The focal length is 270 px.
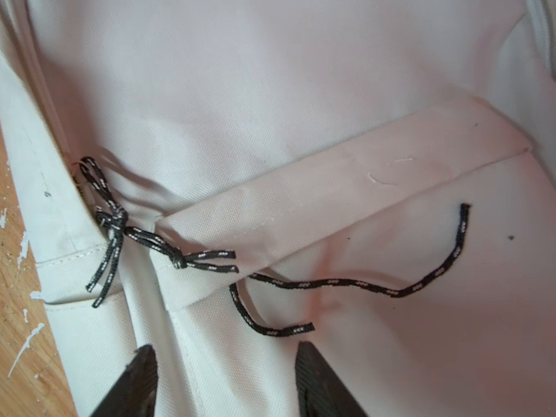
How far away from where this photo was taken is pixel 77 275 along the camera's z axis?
124 mm

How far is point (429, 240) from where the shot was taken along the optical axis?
158 mm

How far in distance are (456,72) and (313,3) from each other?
0.089 meters

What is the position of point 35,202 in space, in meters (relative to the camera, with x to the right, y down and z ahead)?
(-0.124, -0.003, 0.119)

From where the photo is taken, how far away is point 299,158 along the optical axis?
0.541 ft

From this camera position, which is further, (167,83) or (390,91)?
(390,91)

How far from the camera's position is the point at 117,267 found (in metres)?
0.127

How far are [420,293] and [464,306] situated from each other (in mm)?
21

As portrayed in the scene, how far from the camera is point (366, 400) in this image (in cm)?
14.9

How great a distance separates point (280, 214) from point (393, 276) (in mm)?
67

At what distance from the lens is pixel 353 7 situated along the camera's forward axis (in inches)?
6.82

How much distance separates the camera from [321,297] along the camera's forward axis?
0.151m

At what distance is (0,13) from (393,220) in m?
0.218

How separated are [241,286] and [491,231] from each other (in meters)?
0.131

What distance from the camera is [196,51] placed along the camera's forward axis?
15.2 centimetres

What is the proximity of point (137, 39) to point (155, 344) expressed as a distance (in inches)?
6.23

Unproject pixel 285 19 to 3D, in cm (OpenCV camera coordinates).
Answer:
(0.3, -10.5, 16.4)

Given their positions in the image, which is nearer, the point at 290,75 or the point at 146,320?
the point at 146,320

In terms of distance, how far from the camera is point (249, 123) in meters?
0.161

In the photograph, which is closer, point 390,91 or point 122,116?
point 122,116

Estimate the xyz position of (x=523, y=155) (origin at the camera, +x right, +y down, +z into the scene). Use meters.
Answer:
(0.126, -0.026, 0.170)
